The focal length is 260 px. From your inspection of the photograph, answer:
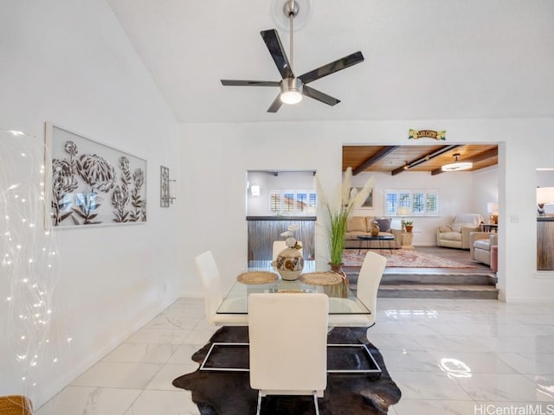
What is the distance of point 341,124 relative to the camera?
12.0ft

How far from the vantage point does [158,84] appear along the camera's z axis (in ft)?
10.1

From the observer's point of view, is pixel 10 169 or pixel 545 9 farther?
pixel 545 9

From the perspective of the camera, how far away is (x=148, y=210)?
2.99 meters

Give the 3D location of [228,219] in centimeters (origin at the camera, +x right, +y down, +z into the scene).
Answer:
(-71, 17, 374)

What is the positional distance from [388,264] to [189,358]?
383cm

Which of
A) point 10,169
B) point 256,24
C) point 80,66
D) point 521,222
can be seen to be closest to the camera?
point 10,169

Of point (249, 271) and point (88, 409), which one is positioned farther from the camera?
point (249, 271)

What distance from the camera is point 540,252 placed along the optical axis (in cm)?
355

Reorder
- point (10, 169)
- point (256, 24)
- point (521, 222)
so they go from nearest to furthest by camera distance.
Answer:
point (10, 169), point (256, 24), point (521, 222)

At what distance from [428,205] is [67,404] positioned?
8783 mm

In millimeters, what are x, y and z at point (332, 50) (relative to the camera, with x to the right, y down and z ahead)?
(569, -1602, 2641)

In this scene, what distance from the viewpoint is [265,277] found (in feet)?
7.38

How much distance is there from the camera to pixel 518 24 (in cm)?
239

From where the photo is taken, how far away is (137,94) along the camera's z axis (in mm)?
2709

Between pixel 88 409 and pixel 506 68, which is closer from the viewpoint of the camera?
pixel 88 409

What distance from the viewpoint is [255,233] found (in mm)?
3785

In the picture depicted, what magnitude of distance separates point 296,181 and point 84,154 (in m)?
6.13

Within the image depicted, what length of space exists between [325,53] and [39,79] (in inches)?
93.8

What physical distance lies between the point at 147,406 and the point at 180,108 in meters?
3.21

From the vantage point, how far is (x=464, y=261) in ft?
17.2

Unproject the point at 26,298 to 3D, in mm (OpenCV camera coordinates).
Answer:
(-1513, 551, 1563)

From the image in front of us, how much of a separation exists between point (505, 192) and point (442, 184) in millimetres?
4875
